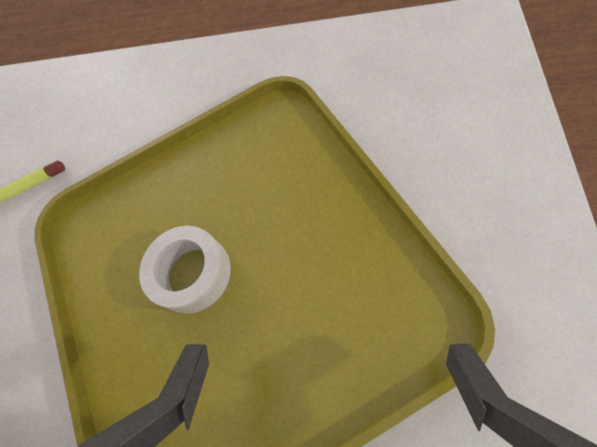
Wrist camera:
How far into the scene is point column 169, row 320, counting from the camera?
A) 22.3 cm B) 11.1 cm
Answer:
A
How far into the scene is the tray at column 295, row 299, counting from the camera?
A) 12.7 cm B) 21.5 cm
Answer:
B
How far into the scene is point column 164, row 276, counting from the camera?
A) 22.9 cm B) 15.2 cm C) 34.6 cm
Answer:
A
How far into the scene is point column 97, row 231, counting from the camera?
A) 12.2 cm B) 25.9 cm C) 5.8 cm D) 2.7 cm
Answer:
B
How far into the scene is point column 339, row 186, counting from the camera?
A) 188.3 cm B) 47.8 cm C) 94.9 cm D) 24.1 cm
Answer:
D
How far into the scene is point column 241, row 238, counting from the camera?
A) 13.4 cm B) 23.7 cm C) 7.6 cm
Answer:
B
